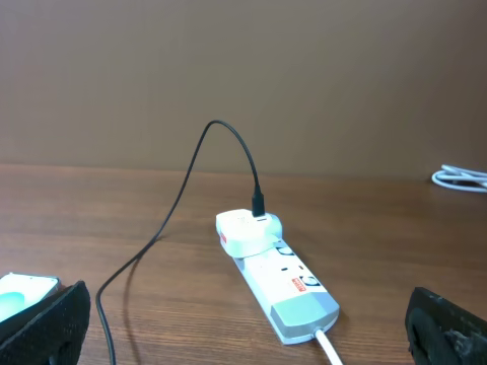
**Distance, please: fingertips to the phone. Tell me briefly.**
0.351 m from the fingertips.

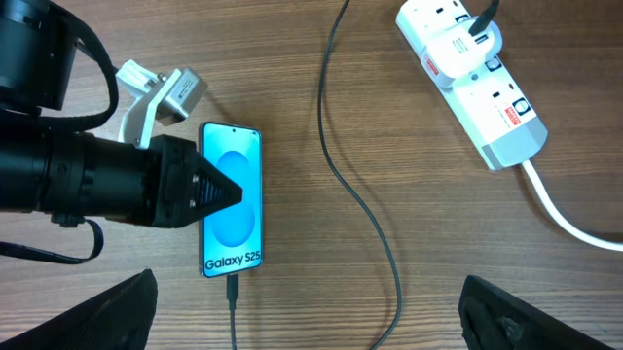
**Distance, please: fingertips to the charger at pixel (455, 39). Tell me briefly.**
0.293 m from the fingertips.

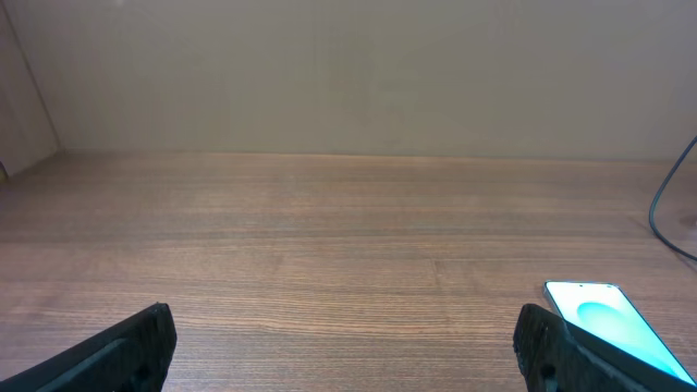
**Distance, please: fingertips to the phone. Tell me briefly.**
0.322 m from the fingertips.

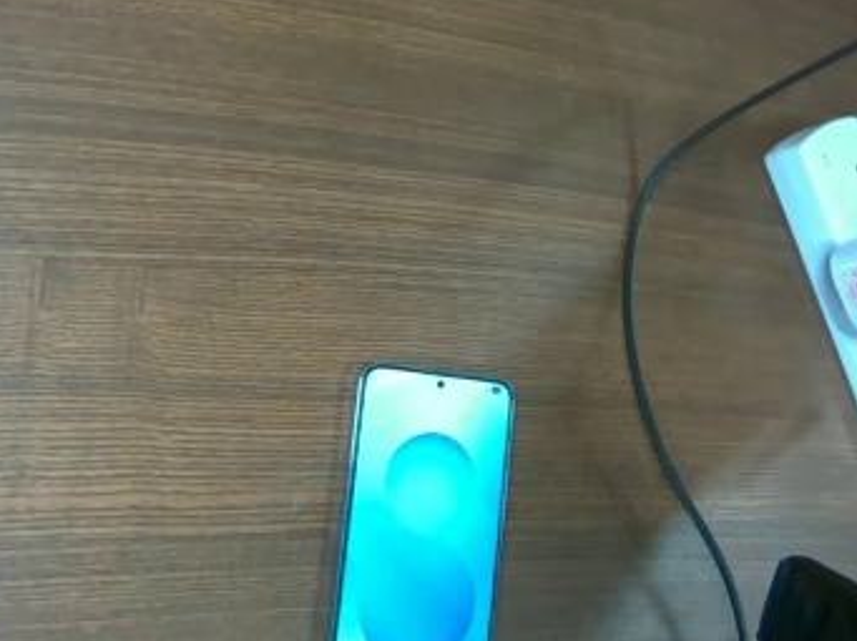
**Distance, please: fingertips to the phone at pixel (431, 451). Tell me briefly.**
0.248 m from the fingertips.

